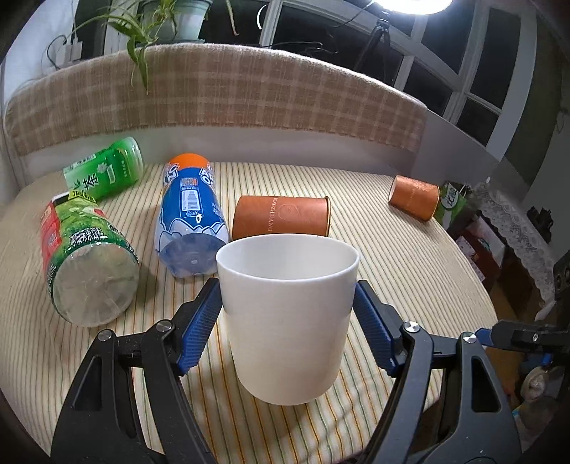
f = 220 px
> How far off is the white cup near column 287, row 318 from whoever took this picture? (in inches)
3.2 in
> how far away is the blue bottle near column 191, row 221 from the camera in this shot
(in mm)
154 mm
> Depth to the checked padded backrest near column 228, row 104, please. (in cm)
29.6 cm
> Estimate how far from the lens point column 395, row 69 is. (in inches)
40.3 in
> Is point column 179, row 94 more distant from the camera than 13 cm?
yes
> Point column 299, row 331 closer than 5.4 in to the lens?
yes
